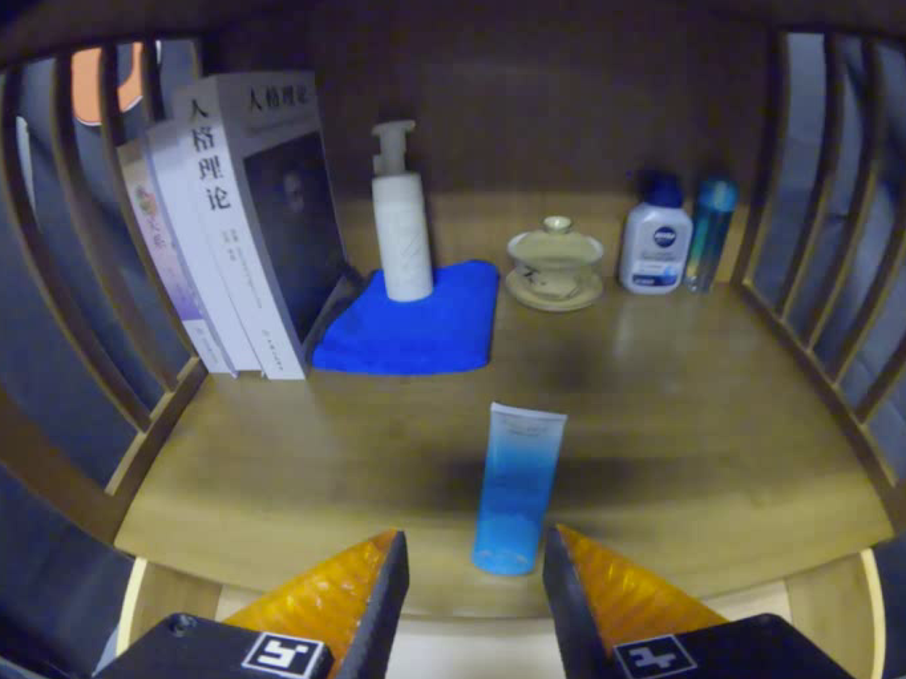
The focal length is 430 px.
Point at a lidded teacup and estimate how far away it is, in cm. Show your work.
Pixel: (555, 259)
Edge pixels: (510, 259), (599, 268)
Size in the image = √((599 - 510)² + (268 - 259)²) = 89 px
Physical size ≈ 7.3 cm
Depth = focal length × physical size / size in the image = 430 × 7.3 / 89 = 35.3 cm
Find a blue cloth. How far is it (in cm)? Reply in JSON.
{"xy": [415, 328], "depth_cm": 32.5}
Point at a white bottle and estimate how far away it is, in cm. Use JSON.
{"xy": [656, 245], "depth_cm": 35.2}
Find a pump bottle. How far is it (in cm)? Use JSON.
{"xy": [403, 215], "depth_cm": 32.2}
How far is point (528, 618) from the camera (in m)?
0.17
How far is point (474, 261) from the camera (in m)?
0.41
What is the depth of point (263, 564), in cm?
18.4
